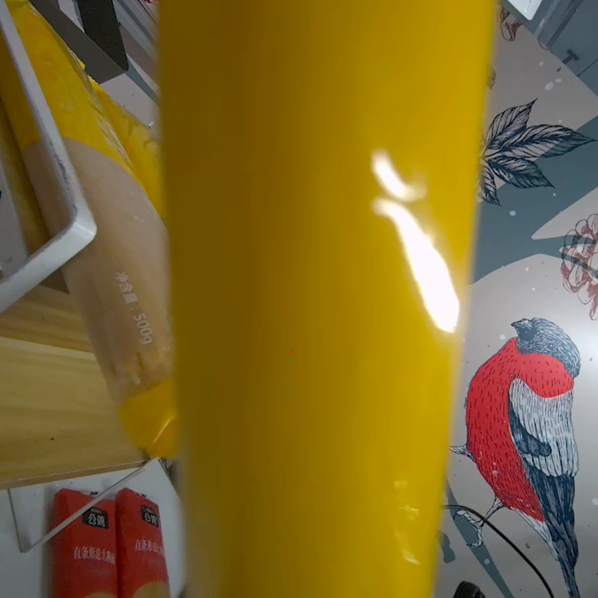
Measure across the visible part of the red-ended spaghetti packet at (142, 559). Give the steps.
Physical size ≈ 6.0 cm
Endpoints: (118, 560), (165, 559)
Apparent size = √((165 - 118)² + (560 - 559)²) = 47 px
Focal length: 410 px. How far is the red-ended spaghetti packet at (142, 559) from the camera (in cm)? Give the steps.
Distance from the camera = focal length × physical size / apparent size = 410 × 6.0 / 47 = 52.3 cm
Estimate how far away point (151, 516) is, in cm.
56.1
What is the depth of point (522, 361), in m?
0.68
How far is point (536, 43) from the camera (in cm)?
71.6
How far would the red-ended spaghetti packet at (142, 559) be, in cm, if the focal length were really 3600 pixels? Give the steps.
Distance from the camera = focal length × physical size / apparent size = 3600 × 6.0 / 47 = 459.6 cm
